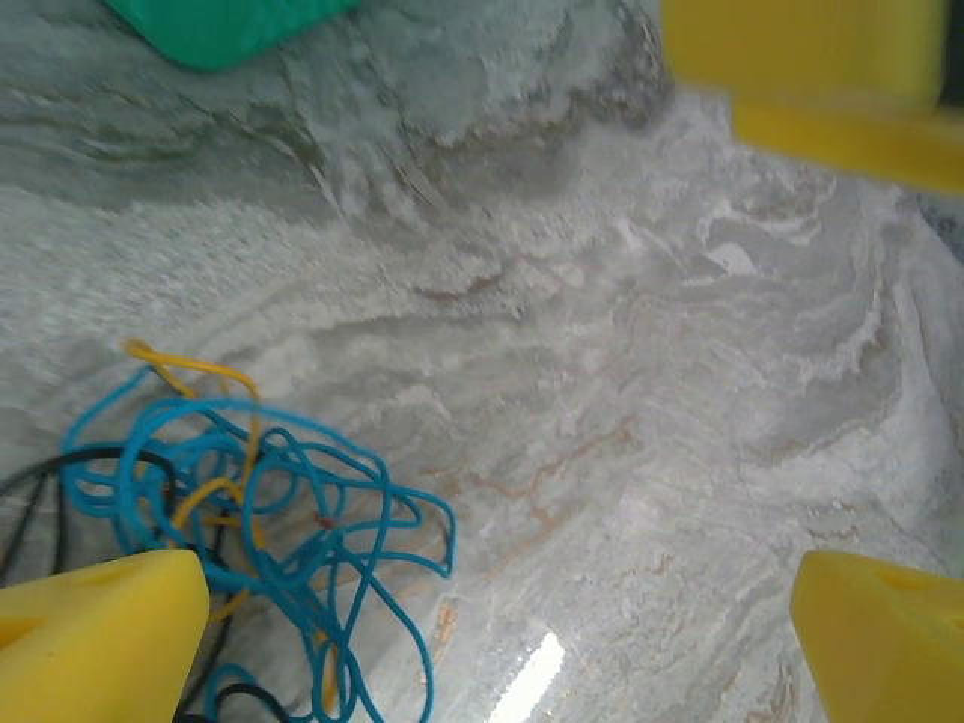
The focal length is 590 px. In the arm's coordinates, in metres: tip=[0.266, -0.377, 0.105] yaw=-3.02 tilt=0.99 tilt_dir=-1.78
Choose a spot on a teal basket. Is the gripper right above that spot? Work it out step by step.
Teal basket: pixel (202, 33)
Going straight down, the gripper lands at: (360, 613)
Error right in the picture ≈ -0.074 m
Error up in the picture ≈ 0.161 m
Picture right, in the arm's axes = (cos(yaw), sin(yaw)) = (cos(-3.02), sin(-3.02)) = (-0.993, -0.121)
Picture up, in the arm's axes = (-sin(yaw), cos(yaw)) = (0.121, -0.993)
Move = error right × picture right + error up × picture up = -0.074 × (-0.993, -0.121) + 0.161 × (0.121, -0.993) = (0.093, -0.151) m
New position = tip + move = (0.266, -0.377) + (0.093, -0.151) = (0.359, -0.528) m
Length of the move = √(0.093² + (-0.151)²) = 0.177 m
Lined up (within 0.02 m)? 0.177 ≥ 0.02, so no
